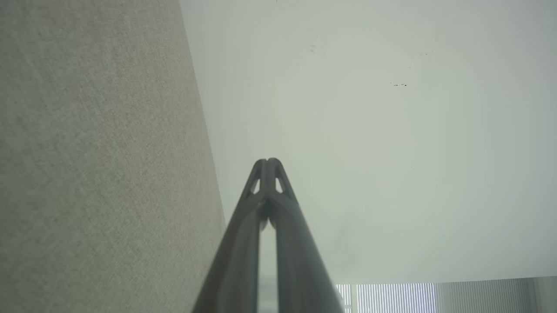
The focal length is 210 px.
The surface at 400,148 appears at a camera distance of 713 millimetres.
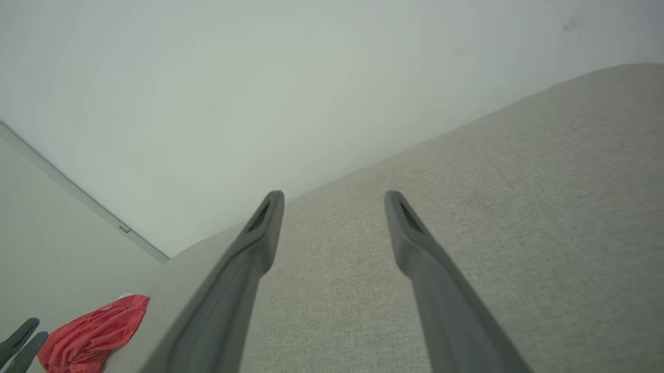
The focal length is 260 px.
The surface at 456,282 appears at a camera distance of 64 millimetres.
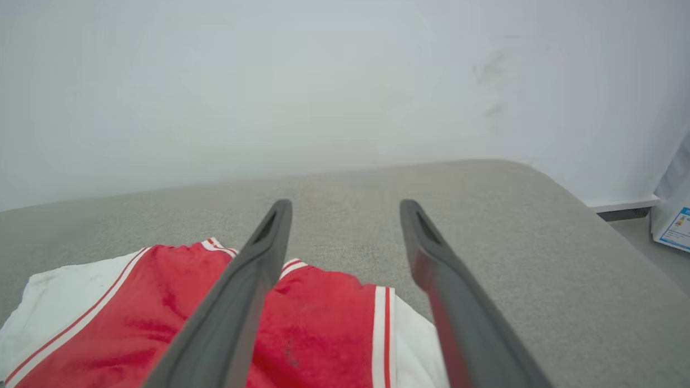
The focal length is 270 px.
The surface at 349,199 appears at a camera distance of 377 millimetres.
